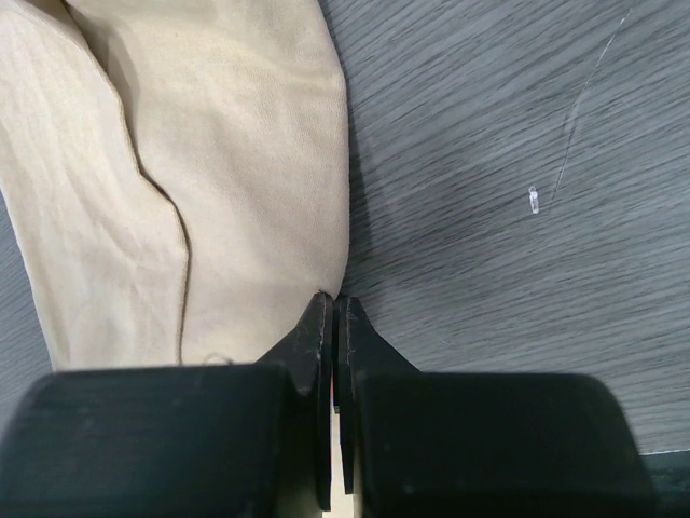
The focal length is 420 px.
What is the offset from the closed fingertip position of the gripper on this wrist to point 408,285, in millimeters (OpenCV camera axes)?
(26, -8, 11)

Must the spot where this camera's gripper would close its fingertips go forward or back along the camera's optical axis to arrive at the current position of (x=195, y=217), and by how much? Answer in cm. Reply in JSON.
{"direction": "forward", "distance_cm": 3.4}

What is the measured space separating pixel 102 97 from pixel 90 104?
10 millimetres

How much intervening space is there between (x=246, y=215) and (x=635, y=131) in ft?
0.441

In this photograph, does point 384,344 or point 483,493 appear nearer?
point 483,493

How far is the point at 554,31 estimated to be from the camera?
4.74 inches

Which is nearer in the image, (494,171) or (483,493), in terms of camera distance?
(483,493)

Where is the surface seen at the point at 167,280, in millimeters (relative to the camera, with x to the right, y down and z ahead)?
(-85, 10, 201)

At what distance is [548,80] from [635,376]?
98mm

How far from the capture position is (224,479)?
0.029m

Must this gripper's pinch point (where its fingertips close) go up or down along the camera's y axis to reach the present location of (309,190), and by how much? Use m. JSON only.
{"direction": "up", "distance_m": 0.044}

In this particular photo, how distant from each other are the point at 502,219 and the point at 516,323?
37 mm

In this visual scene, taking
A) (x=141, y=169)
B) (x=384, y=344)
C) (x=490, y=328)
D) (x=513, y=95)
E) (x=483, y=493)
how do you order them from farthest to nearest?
1. (x=141, y=169)
2. (x=490, y=328)
3. (x=513, y=95)
4. (x=384, y=344)
5. (x=483, y=493)

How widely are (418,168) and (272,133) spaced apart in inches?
2.24

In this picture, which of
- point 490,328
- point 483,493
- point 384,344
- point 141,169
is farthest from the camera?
point 141,169

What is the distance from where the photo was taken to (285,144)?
0.520 feet

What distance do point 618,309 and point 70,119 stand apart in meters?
0.242

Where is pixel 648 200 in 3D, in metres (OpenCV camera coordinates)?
(0.088, -0.017, 0.122)

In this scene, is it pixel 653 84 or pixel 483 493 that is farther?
pixel 653 84

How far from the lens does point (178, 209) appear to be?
0.613 ft

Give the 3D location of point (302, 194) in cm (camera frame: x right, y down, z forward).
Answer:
(-1.7, -2.4, 16.1)

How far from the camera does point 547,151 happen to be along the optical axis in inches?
5.10

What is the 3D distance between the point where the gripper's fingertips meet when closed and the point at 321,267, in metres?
0.022

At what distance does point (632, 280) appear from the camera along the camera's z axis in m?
0.129

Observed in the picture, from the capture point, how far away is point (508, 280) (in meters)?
0.144

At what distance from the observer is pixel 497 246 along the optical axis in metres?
0.143

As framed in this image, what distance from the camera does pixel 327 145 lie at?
0.153m
